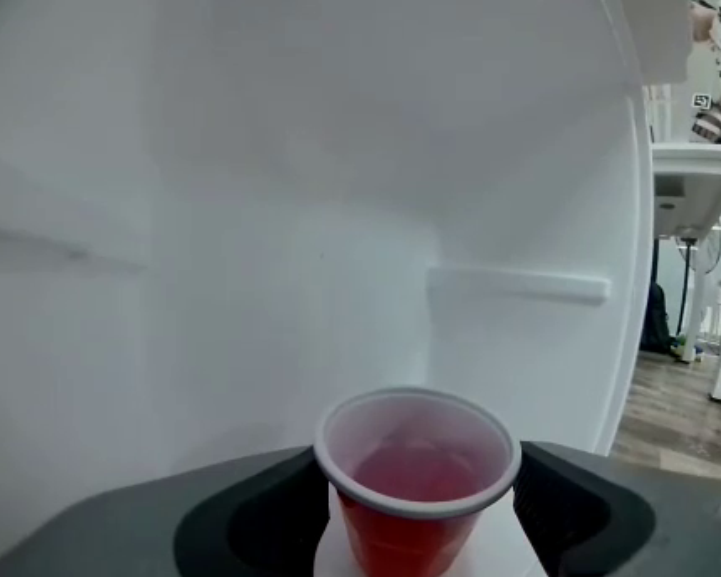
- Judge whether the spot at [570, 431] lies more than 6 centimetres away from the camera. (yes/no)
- yes
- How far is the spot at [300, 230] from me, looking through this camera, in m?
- 0.162 metres
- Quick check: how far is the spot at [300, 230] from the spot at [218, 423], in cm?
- 13.0 centimetres
